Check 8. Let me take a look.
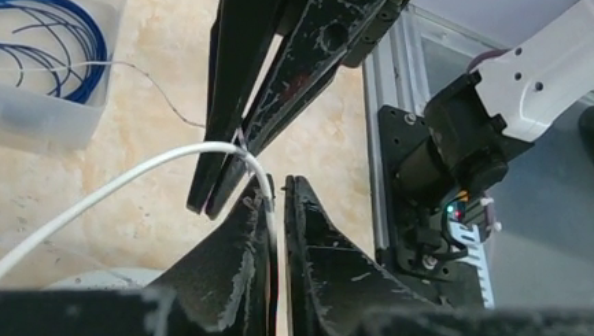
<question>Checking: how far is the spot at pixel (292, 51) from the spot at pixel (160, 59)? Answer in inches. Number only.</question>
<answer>16.1</answer>
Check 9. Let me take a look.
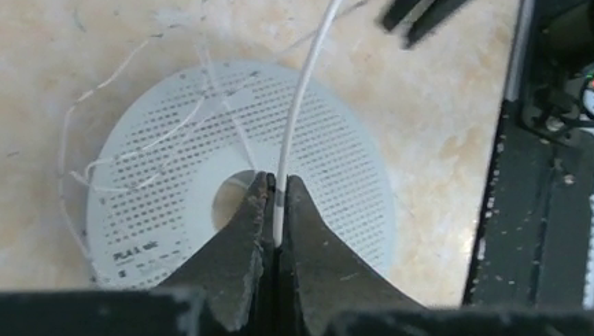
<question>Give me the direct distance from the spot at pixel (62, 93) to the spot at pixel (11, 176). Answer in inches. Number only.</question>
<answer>2.5</answer>
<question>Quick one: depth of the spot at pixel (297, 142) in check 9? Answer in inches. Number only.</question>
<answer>15.3</answer>
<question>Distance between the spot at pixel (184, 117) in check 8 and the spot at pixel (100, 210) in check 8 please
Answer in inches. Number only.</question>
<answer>4.9</answer>
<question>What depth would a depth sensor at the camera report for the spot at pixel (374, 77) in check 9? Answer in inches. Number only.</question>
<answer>19.8</answer>
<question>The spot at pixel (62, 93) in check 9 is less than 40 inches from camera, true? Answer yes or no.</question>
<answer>yes</answer>
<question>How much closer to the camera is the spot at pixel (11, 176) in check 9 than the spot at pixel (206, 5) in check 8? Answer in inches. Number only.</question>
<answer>10.0</answer>
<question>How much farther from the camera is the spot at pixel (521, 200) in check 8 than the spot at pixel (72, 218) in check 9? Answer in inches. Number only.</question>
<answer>12.7</answer>
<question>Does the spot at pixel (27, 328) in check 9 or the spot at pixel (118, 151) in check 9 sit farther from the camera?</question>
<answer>spot at pixel (118, 151) in check 9</answer>
